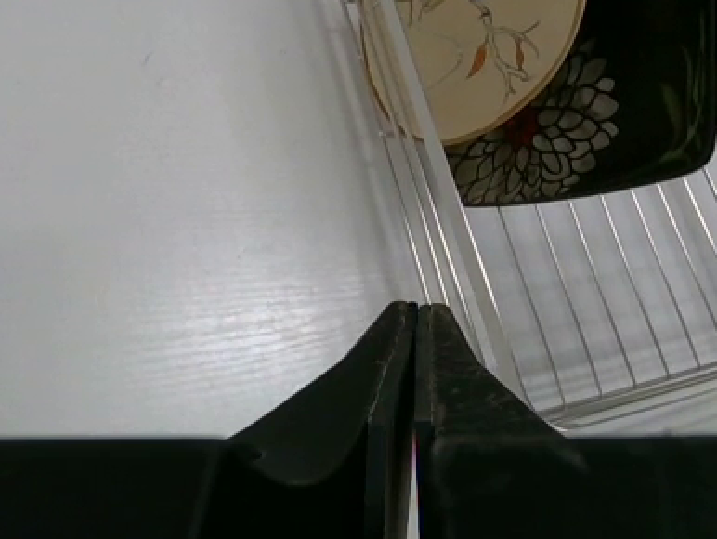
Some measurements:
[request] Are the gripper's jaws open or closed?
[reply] Closed, tips together
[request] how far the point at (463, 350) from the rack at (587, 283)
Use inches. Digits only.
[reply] 16.3
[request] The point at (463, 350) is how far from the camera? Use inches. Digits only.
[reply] 4.5
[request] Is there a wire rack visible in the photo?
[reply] Yes, a wire rack is visible on the right side.
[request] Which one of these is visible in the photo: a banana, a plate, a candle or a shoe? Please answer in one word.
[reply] Plate
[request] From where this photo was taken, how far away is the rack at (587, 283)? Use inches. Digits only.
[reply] 19.7
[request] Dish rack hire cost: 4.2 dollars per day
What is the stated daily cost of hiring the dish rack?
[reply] 4.2 dollars per day
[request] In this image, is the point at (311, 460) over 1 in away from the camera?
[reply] Yes
